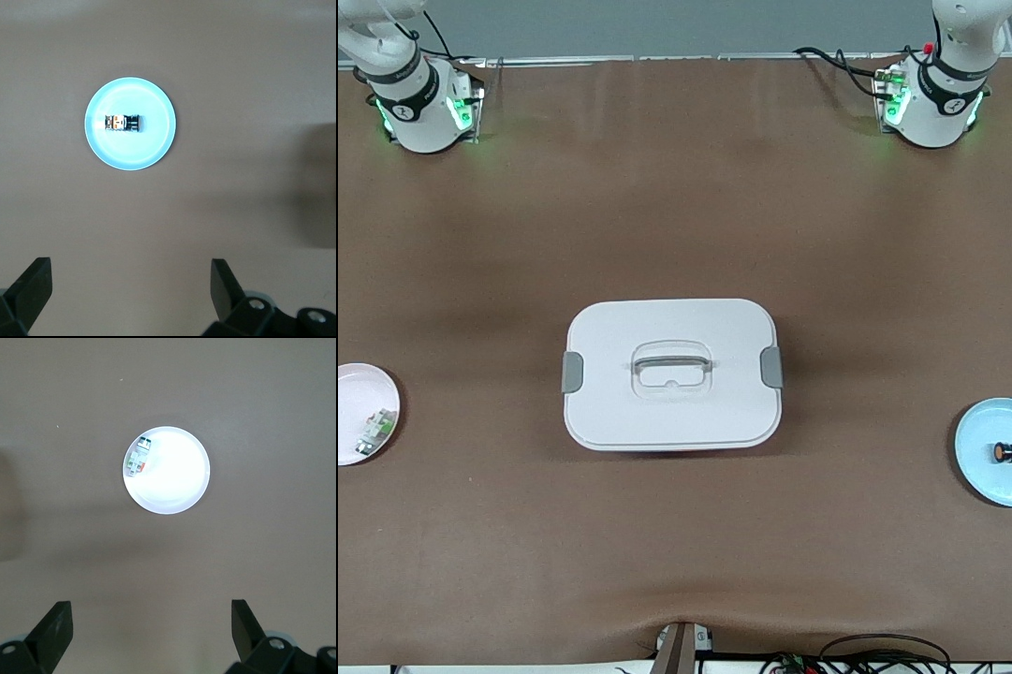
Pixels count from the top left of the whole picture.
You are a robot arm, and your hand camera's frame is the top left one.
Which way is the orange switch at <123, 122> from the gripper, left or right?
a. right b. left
b.
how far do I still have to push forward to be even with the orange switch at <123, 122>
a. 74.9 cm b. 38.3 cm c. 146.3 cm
b.
